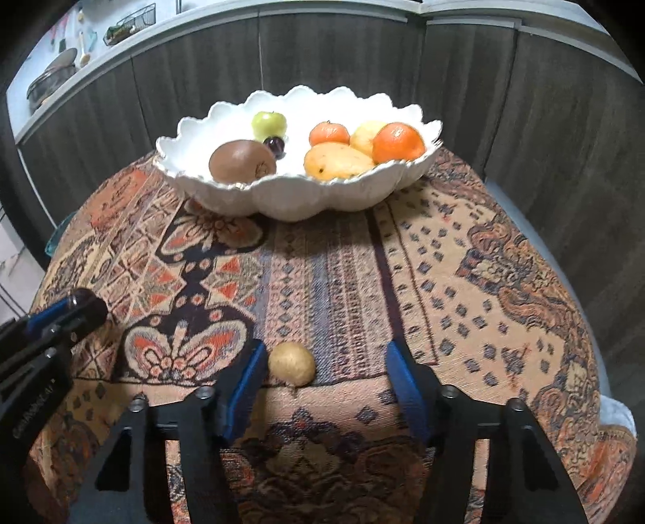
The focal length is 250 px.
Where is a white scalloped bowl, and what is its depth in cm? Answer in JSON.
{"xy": [287, 195], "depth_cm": 13.4}
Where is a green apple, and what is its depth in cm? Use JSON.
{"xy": [267, 124], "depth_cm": 25.2}
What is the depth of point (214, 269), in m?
0.165
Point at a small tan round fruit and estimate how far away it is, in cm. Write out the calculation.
Position in the image: (292, 364)
Opposite edges: (273, 348), (311, 380)
Apparent size = √((311 - 273)² + (380 - 348)²) = 50 px
Real size ≈ 2.4 cm
Depth = focal length · real size / apparent size = 250 · 2.4 / 50 = 12.0 cm
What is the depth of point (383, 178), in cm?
13.7
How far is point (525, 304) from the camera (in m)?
0.144
